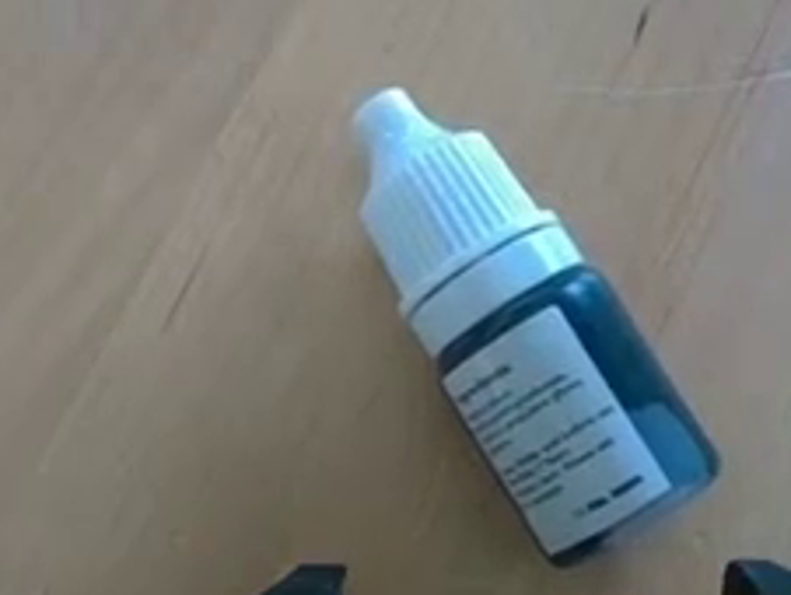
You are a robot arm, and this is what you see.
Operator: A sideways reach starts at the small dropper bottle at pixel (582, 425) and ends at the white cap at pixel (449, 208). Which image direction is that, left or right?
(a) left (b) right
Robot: a
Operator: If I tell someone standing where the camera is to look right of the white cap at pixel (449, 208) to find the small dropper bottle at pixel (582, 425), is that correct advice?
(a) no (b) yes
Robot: b
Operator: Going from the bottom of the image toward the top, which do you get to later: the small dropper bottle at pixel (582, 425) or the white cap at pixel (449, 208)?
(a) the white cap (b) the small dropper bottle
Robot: a
